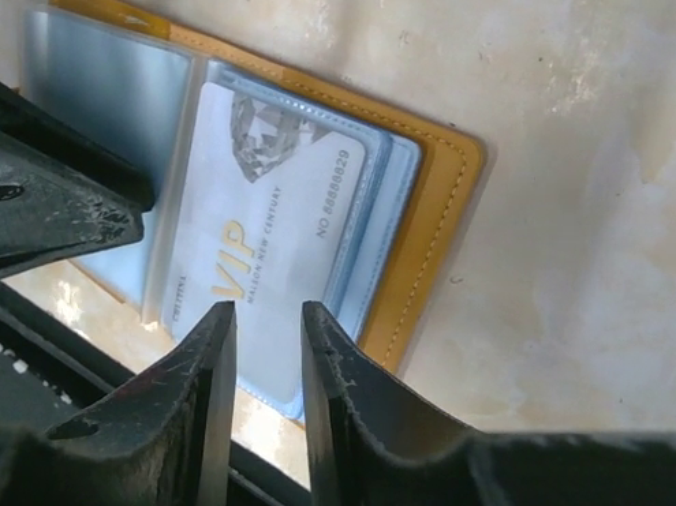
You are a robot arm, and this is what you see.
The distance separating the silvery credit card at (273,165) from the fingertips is 4 centimeters.
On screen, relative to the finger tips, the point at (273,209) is higher.
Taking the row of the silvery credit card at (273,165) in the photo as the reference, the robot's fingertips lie below it.
